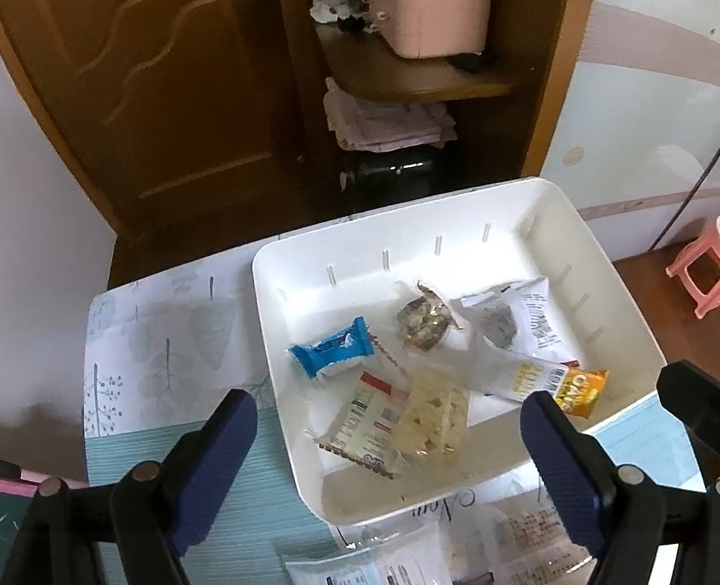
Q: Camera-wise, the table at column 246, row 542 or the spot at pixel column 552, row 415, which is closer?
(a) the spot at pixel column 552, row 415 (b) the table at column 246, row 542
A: a
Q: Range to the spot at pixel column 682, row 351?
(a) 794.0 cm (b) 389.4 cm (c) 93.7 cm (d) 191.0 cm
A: c
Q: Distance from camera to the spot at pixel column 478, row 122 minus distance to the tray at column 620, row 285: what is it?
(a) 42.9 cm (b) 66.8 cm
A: a
